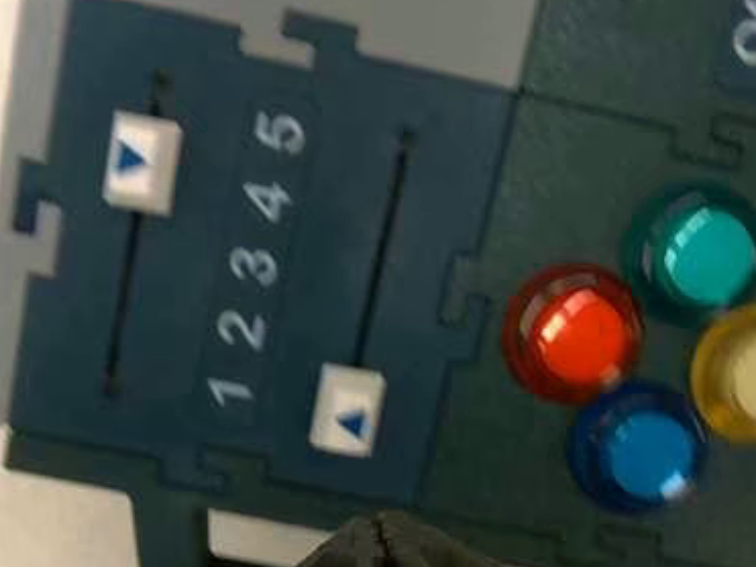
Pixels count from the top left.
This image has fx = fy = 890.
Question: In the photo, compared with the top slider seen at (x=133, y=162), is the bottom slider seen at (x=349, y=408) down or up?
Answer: Down.

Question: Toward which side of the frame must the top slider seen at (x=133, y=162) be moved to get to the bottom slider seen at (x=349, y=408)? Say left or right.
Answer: Right.

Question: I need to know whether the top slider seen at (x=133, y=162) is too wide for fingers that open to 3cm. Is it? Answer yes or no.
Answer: No.

